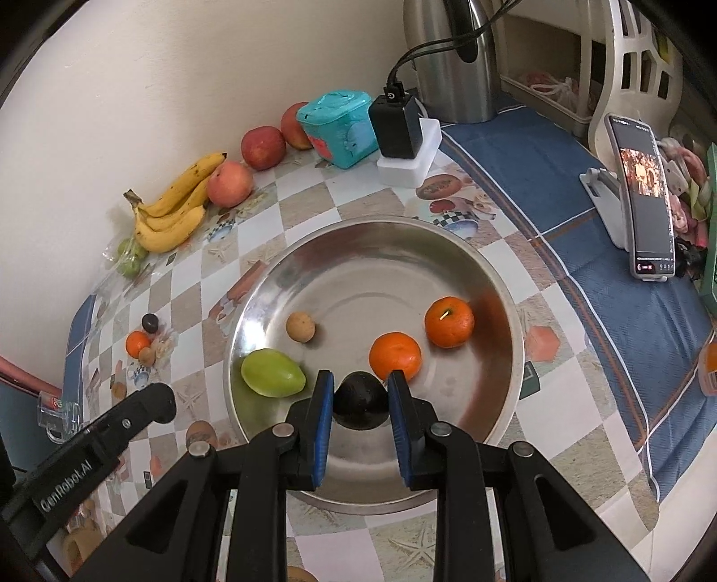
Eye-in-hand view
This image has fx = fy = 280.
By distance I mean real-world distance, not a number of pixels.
- the spot at pixel x=226, y=391 → the spot at pixel x=476, y=259 length: 0.227 metres.
- Distance (the spot at pixel x=374, y=116, the spot at pixel x=424, y=361): 0.230 metres.
- the spot at pixel x=304, y=451 ↔ the spot at pixel x=147, y=300 distance: 0.440 metres.
- estimated depth of the spot at pixel x=304, y=451: 0.071 metres.
- distance from camera to the spot at pixel x=374, y=116: 0.220 metres.
